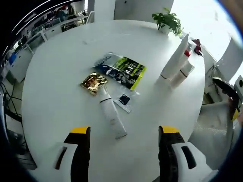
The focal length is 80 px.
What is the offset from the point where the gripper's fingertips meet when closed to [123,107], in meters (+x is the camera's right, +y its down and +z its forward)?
(0.004, -0.010, 0.068)

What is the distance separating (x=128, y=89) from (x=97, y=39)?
0.347 meters

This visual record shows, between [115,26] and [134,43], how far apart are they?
0.386 metres

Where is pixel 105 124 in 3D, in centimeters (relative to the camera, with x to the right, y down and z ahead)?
(-4.0, 7.6, 16.8)

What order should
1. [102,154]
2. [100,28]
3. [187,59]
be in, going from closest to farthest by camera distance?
[102,154]
[187,59]
[100,28]

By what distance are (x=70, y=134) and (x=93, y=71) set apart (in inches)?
8.00

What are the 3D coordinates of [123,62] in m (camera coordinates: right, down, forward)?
(0.000, -0.101, 0.271)

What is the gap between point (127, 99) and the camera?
20.4 cm

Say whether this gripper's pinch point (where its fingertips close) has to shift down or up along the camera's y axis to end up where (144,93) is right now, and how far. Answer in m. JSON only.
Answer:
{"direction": "up", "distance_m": 0.043}

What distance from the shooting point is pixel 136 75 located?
248 mm

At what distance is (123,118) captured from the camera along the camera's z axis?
0.179m

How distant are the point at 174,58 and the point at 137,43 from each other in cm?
28.9

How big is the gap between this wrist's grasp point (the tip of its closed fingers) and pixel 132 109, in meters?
0.073

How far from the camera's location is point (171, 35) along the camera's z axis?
71.2 centimetres

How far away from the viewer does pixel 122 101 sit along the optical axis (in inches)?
7.88

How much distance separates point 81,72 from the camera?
0.769 ft

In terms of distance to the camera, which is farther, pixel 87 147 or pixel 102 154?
pixel 102 154

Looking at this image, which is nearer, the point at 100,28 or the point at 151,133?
the point at 151,133

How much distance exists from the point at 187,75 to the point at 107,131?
0.800 feet

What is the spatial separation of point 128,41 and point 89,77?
0.299 meters

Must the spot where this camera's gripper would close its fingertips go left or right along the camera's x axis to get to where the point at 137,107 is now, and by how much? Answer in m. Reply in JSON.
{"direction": "right", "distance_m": 0.039}

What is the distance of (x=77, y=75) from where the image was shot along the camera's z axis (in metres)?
0.227

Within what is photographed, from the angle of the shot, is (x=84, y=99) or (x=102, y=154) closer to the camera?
(x=102, y=154)

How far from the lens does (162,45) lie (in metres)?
0.428

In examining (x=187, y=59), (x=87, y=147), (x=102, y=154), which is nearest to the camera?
(x=87, y=147)

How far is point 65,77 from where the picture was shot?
218 millimetres

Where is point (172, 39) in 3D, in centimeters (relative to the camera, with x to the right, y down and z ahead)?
(56.6, -59.2, 63.7)
